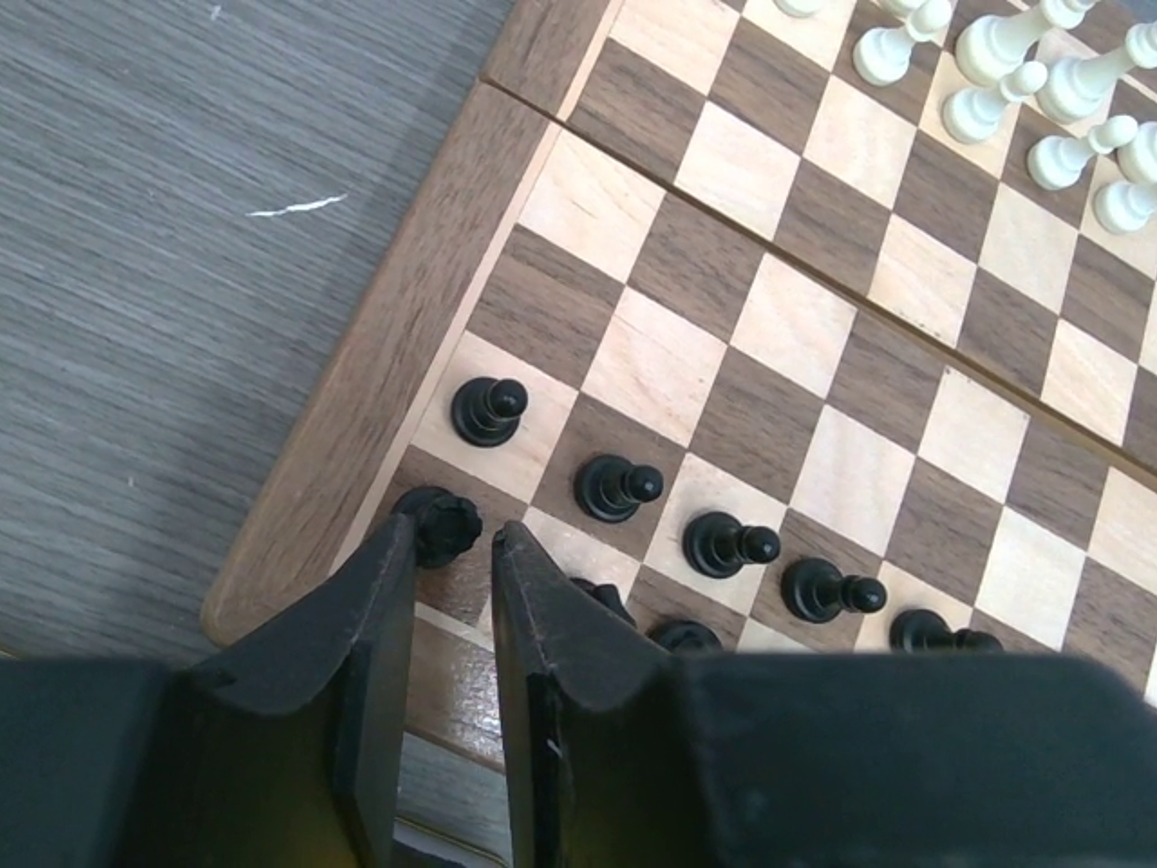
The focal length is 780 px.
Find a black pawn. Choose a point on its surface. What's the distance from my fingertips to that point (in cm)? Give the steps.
Where the fingertips would meet: pixel (448, 538), depth: about 14.9 cm
Black pawn: pixel (725, 543), depth: about 17.8 cm
Ahead = object depth - fingertip depth = 17.8 - 14.9 = 2.9 cm
Right of the fingertips: about 6.3 cm
Down from the fingertips: about 0.5 cm
Distance = sqrt(ahead^2 + right^2 + down^2) = sqrt(2.9^2 + 6.3^2 + 0.5^2) = 7.0 cm
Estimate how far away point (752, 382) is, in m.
0.195
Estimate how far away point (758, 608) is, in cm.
18.8
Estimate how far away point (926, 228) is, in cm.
21.6
